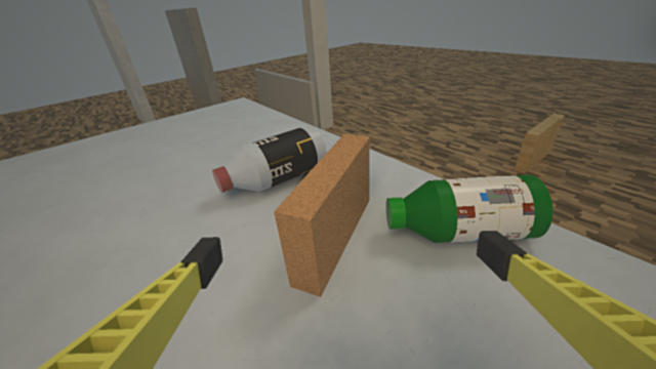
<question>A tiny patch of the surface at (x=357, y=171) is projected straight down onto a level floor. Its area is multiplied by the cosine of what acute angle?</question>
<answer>90 degrees</answer>
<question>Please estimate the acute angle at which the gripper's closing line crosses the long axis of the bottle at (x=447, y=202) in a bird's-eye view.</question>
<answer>2 degrees</answer>
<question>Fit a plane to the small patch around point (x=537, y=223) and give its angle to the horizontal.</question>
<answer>83 degrees</answer>
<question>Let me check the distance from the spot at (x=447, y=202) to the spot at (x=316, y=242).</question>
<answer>0.12 m</answer>
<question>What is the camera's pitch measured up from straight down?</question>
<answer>57 degrees</answer>
